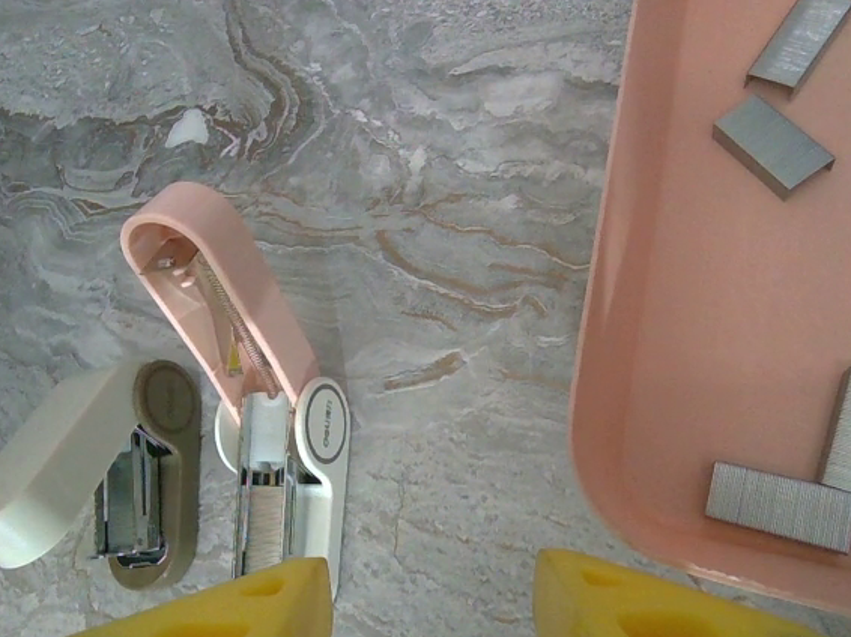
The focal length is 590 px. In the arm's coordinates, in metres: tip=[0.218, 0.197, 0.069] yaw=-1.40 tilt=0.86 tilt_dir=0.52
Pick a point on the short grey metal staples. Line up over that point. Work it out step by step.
Short grey metal staples: pixel (781, 508)
Going straight down, the gripper lands at: (515, 578)
Offset right in the picture ~ 0.058 m
Offset up in the picture ~ 0.012 m
Picture right, in the arm's axes = (cos(yaw), sin(yaw)) = (cos(-1.40), sin(-1.40)) = (0.170, -0.985)
Picture up, in the arm's axes = (-sin(yaw), cos(yaw)) = (0.985, 0.170)
Move = offset right * picture right + offset up * picture up = 0.058 * (0.170, -0.985) + 0.012 * (0.985, 0.170) = (0.022, -0.055) m
Goal = tip + move = (0.218, 0.197) + (0.022, -0.055) = (0.240, 0.142) m
Distance to move = sqrt(0.022**2 + (-0.055)**2) = 0.059 m
Lined up before the move (within 0.02 m)? 0.059 >= 0.02, so no
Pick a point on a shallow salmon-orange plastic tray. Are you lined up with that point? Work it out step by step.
Shallow salmon-orange plastic tray: pixel (680, 299)
Going straight down, the gripper lands at: (515, 578)
Offset right in the picture ~ 0.045 m
Offset up in the picture ~ 0.063 m
Picture right, in the arm's axes = (cos(yaw), sin(yaw)) = (cos(-1.40), sin(-1.40)) = (0.170, -0.985)
Picture up, in the arm's axes = (-sin(yaw), cos(yaw)) = (0.985, 0.170)
Move = offset right * picture right + offset up * picture up = 0.045 * (0.170, -0.985) + 0.063 * (0.985, 0.170) = (0.070, -0.034) m
Goal = tip + move = (0.218, 0.197) + (0.070, -0.034) = (0.288, 0.163) m
Distance to move = sqrt(0.070**2 + (-0.034)**2) = 0.078 m
Lined up (within 0.02 m)? 0.078 >= 0.02, so no
